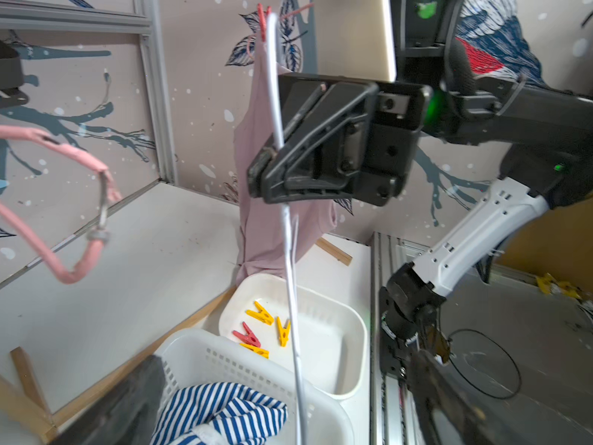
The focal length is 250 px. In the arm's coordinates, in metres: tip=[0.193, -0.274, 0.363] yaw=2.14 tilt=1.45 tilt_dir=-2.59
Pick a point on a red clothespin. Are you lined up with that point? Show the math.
Red clothespin: at (250, 339)
Where the gripper would land if lowered vertically: below the image
Error right in the image ≈ -0.020 m
Error up in the image ≈ 0.218 m
Image right, in the arm's axes = (cos(yaw), sin(yaw)) = (cos(2.14), sin(2.14)) = (-0.539, 0.842)
Image up, in the arm's axes = (-sin(yaw), cos(yaw)) = (-0.842, -0.539)
Move = error right × image right + error up × image up = -0.020 × (-0.539, 0.842) + 0.218 × (-0.842, -0.539) = (-0.173, -0.134) m
Goal = tip + move = (0.193, -0.274) + (-0.173, -0.134) = (0.020, -0.408) m
Length of the move = √((-0.173)² + (-0.134)²) = 0.219 m
Lined up (within 0.02 m)? 0.219 ≥ 0.02, so no
